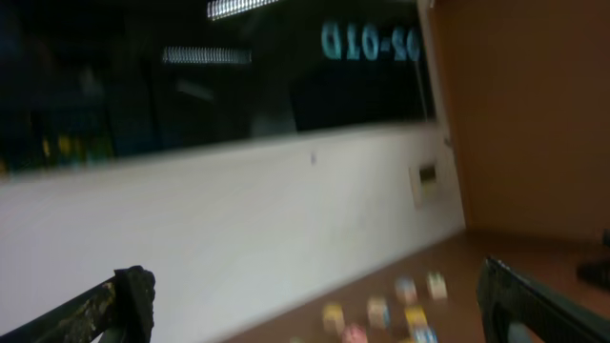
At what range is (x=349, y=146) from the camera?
856mm

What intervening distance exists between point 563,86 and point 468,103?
0.835 ft

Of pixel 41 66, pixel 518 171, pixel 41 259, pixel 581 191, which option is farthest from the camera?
pixel 518 171

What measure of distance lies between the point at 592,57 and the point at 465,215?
57.3 cm

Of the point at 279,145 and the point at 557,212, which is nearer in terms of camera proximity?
the point at 279,145

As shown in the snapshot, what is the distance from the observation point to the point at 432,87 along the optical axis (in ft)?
3.591

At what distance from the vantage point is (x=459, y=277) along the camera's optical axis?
0.735 meters

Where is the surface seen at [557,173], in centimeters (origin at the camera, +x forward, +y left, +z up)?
(85.4, -70.2, -0.4)

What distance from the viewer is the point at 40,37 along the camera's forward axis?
0.737m

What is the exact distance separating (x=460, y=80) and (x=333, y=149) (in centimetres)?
55.0

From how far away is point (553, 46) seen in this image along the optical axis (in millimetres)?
820

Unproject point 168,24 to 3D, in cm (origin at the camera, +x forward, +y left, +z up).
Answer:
(84.6, 37.9, 40.8)

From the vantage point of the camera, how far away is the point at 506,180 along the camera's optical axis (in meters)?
0.968

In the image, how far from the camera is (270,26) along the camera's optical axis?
0.917m

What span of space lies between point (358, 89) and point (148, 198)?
0.706m

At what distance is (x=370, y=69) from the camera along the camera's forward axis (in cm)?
101.9

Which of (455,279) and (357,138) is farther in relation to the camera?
(357,138)

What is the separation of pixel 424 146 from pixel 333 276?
0.533 metres

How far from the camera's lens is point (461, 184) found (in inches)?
42.96

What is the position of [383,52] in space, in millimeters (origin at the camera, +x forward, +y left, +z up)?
(1036, -262, 402)

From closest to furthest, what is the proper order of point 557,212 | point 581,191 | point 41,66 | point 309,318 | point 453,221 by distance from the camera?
point 309,318, point 41,66, point 581,191, point 557,212, point 453,221

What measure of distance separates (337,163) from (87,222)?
56.5 cm

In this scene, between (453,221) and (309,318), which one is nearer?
(309,318)
